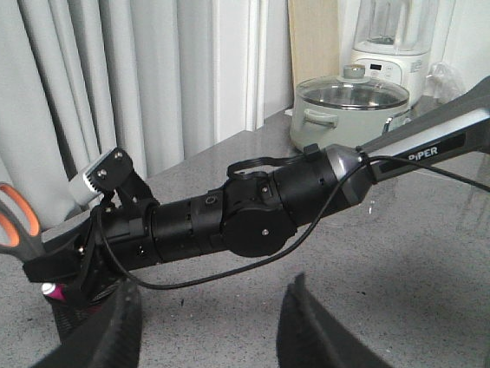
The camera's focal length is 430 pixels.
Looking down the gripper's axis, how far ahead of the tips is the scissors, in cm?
27.0 centimeters

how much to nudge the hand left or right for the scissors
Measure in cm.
left by 17.5 centimeters

